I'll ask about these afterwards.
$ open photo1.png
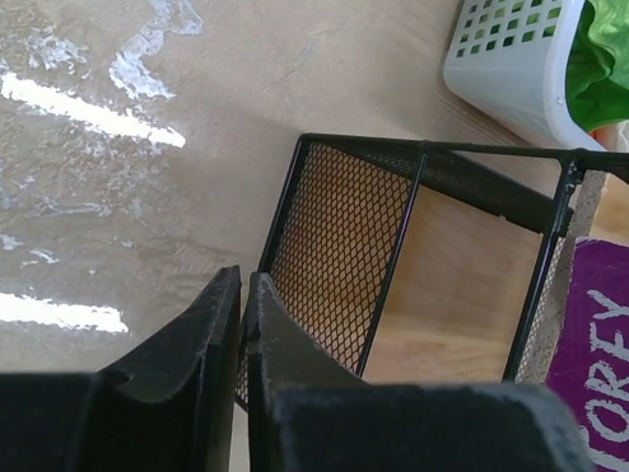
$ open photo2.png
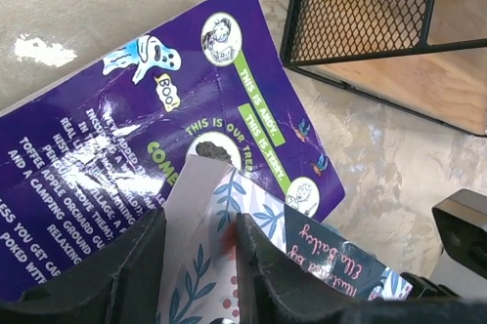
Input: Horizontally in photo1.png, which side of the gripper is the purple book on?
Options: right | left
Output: right
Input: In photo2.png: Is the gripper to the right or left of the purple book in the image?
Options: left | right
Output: right
